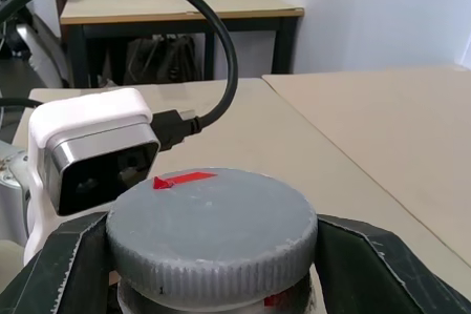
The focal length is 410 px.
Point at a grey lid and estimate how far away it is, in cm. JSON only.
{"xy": [218, 242], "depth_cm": 8.6}
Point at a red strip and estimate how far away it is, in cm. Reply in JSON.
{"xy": [197, 175], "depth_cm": 12.1}
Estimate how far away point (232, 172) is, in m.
0.121
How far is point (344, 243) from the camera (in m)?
0.083
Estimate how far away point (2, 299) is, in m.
0.066
